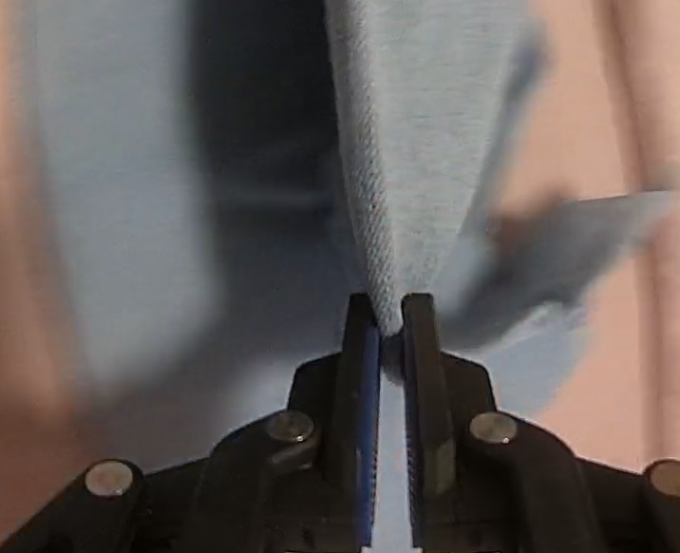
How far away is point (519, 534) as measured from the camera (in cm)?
6.1

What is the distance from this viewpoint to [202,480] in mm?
71

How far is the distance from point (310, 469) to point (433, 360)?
1.16 inches

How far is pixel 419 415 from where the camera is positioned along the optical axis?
0.284 feet

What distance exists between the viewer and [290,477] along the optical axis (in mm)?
79

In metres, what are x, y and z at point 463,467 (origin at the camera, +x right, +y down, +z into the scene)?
(0.017, 0.027, 0.078)

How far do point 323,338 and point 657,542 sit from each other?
0.340ft

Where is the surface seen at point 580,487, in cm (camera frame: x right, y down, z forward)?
(2.9, 2.7, 6.6)

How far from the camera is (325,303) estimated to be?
5.96 inches

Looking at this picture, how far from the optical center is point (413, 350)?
0.331ft

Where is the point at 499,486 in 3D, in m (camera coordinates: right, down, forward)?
(0.020, 0.029, 0.074)

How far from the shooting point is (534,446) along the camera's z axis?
75 mm

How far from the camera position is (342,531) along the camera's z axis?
0.07m

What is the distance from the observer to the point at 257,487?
0.229 feet
